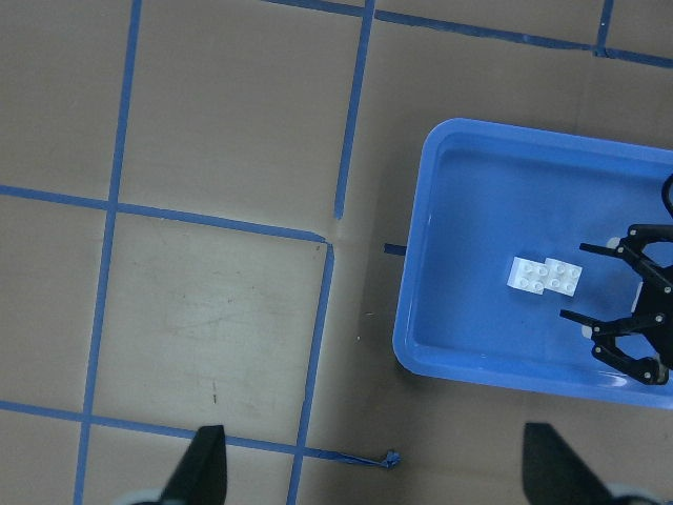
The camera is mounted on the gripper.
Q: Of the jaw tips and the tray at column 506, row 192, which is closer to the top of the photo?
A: the tray at column 506, row 192
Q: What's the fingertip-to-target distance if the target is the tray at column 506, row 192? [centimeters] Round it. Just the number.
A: 41
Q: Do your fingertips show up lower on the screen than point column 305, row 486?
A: no
